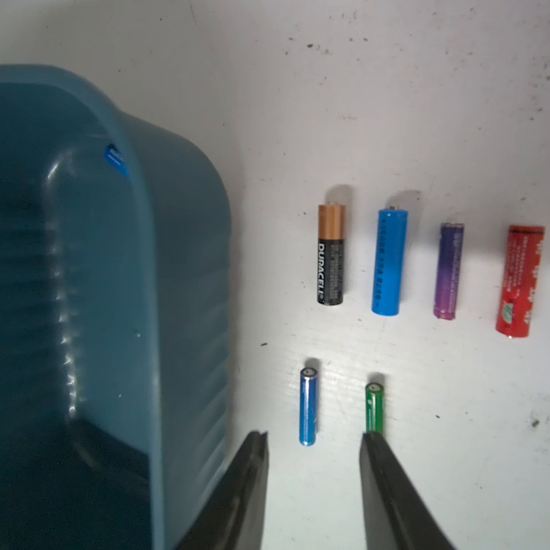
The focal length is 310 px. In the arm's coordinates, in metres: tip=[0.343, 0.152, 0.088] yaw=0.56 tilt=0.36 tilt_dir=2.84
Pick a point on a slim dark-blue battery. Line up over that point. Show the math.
Slim dark-blue battery: pixel (307, 375)
Spot straight below the gripper: (341, 341)
Error right in the picture ≈ -0.018 m
Error up in the picture ≈ -0.018 m
Picture right, in the arm's axes = (cos(yaw), sin(yaw)) = (cos(0.56), sin(0.56)) = (0.847, 0.531)
Picture up, in the arm's axes = (-sin(yaw), cos(yaw)) = (-0.531, 0.847)
Move = error right · picture right + error up · picture up = -0.018 · (0.847, 0.531) + (-0.018) · (-0.531, 0.847) = (-0.006, -0.025) m
New position = tip + move = (0.343, 0.152) + (-0.006, -0.025) = (0.337, 0.127) m
Length of the move = √((-0.006)² + (-0.025)²) = 0.026 m
Lined up before moving (within 0.02 m)? 0.026 ≥ 0.02, so no
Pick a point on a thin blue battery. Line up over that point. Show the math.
Thin blue battery: pixel (393, 218)
Spot straight below the gripper: (341, 341)
Error right in the picture ≈ 0.023 m
Error up in the picture ≈ 0.065 m
Picture right, in the arm's axes = (cos(yaw), sin(yaw)) = (cos(0.56), sin(0.56)) = (0.847, 0.531)
Picture up, in the arm's axes = (-sin(yaw), cos(yaw)) = (-0.531, 0.847)
Move = error right · picture right + error up · picture up = 0.023 · (0.847, 0.531) + 0.065 · (-0.531, 0.847) = (-0.015, 0.067) m
New position = tip + move = (0.343, 0.152) + (-0.015, 0.067) = (0.328, 0.219) m
Length of the move = √((-0.015)² + 0.067²) = 0.069 m
Lined up before moving (within 0.02 m)? 0.069 ≥ 0.02, so no
